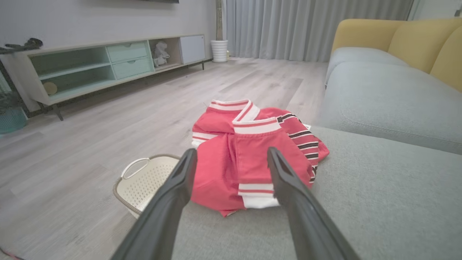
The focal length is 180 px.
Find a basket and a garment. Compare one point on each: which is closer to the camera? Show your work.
Basket: at (144, 180), depth ~ 68.1 cm
Garment: at (252, 159), depth ~ 22.0 cm
Depths: 22.0 < 68.1
Closer: garment
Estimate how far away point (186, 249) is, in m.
0.203
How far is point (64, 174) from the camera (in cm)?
82.9
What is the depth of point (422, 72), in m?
1.019
